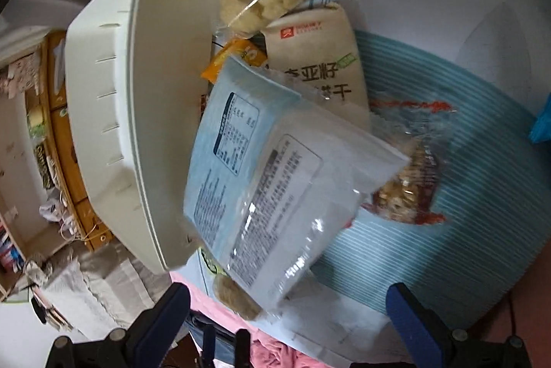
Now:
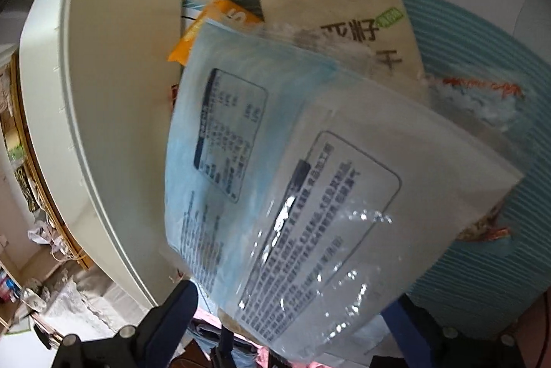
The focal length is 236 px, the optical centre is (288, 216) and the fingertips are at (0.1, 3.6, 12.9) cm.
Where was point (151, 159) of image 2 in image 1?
[180, 146]
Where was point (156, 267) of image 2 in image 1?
[171, 235]
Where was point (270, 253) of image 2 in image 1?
[254, 209]
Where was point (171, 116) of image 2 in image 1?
[201, 117]
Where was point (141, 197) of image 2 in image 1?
[169, 174]
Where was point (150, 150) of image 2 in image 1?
[180, 139]
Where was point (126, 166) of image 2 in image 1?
[162, 149]
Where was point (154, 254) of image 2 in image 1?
[171, 222]
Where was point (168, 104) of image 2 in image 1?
[197, 108]
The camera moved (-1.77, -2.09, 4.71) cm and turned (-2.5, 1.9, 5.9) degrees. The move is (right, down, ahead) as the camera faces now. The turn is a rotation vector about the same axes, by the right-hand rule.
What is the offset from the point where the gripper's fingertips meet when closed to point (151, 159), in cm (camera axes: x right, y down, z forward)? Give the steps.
Same point in image 1: (180, 146)
Lens distortion: too large to triangulate
Estimated depth ~ 12.9 cm
Right of the camera ~ -8.8 cm
Down from the camera ~ -3.6 cm
Offset = (right, down, depth) - fingertips = (-8.8, -3.6, 12.9) - (0.1, 3.6, 12.9) = (-8.9, -7.2, 0.0) cm
Between the fingers? no
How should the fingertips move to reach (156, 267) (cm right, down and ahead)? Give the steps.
Same point in image 1: (171, 235)
Lens distortion: too large to triangulate
Estimated depth ~ 16.1 cm
Right of the camera ~ -10.4 cm
Down from the camera ~ 4.0 cm
Offset = (right, down, depth) - fingertips = (-10.4, 4.0, 16.1) - (0.1, 3.6, 12.9) = (-10.5, 0.4, 3.2) cm
Between the fingers? no
